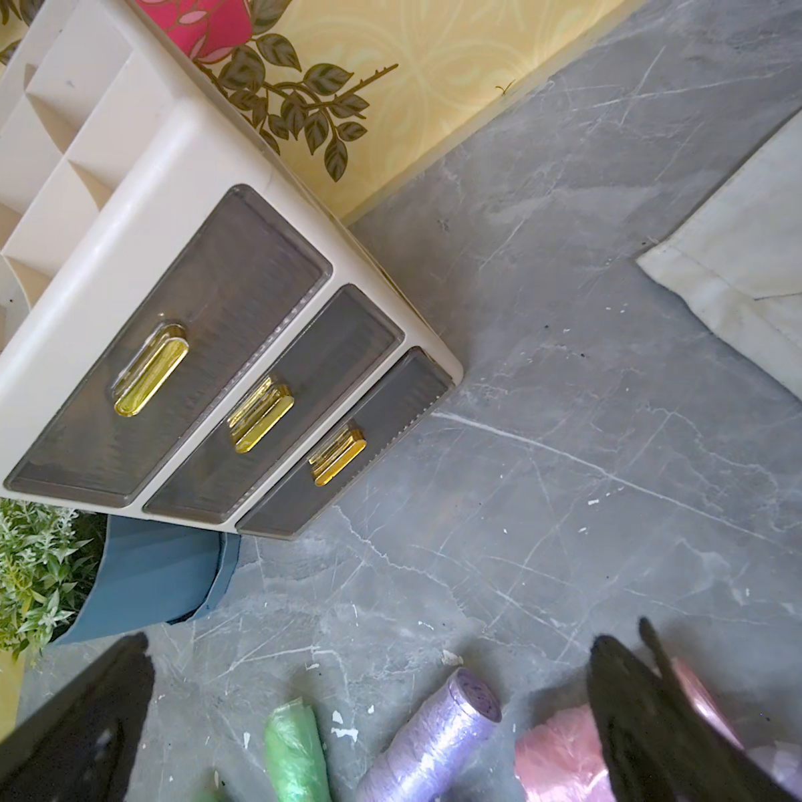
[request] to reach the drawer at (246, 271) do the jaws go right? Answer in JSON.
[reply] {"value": false}
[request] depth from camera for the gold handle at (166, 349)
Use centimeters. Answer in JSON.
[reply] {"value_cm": 20.2}
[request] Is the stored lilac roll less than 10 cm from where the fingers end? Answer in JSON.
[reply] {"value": false}
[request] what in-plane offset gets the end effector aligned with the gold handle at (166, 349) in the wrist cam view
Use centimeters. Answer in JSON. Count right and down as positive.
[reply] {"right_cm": -8.7, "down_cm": -1.8}
